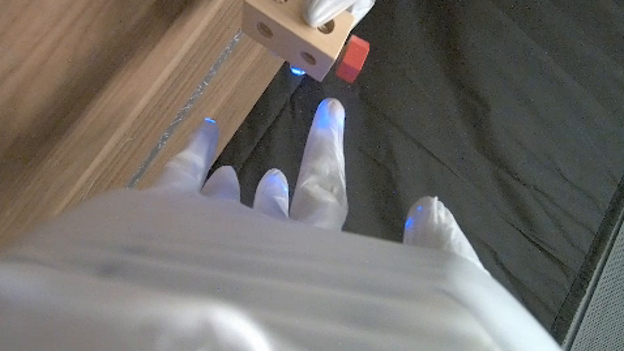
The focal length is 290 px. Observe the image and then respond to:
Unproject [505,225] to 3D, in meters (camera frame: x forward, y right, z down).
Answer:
(0.694, 0.430, 0.101)

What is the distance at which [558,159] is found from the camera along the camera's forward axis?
0.742 metres

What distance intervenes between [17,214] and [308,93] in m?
0.529

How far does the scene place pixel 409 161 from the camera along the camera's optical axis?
0.666 meters

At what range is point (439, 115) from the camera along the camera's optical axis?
2.278 feet

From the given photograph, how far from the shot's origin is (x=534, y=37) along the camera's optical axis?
77.2 centimetres

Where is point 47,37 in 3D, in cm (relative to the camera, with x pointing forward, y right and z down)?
(14.8, -14.8, -7.2)

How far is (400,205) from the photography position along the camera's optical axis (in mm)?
651

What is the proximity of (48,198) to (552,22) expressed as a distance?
1074 mm

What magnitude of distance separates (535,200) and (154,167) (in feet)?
2.629

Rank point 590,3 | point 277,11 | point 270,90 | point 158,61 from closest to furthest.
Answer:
1. point 277,11
2. point 158,61
3. point 270,90
4. point 590,3

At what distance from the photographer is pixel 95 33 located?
0.174 metres

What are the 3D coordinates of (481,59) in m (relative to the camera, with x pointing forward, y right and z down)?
(0.734, 0.407, -0.263)

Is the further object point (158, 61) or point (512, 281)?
point (512, 281)

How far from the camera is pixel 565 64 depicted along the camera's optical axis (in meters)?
0.781

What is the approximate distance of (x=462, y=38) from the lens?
2.401 ft

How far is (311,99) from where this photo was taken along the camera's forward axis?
25.28 inches

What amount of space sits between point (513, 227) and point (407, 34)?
47.5cm

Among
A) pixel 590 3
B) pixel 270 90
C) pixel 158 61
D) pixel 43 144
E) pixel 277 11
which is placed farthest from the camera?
pixel 590 3

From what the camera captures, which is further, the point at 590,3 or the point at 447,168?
the point at 590,3

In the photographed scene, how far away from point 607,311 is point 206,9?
1.353 metres

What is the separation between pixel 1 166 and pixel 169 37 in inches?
5.82
